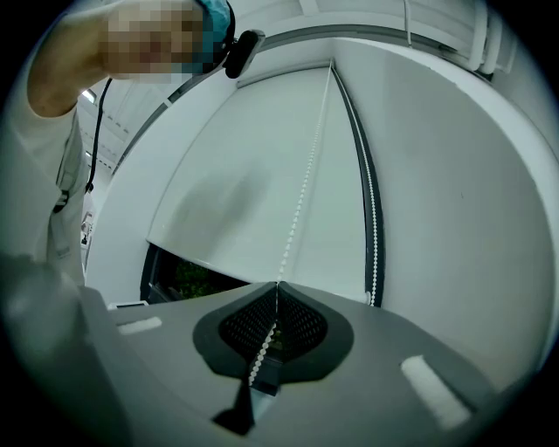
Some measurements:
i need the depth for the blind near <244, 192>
Estimated at 32.6 centimetres.

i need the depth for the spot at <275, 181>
Estimated at 30.9 centimetres.

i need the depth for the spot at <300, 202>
Estimated at 27.3 centimetres.

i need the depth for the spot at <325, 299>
Estimated at 7.4 centimetres.

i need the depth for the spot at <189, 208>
Estimated at 37.5 centimetres.

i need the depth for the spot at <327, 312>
Estimated at 6.0 centimetres.

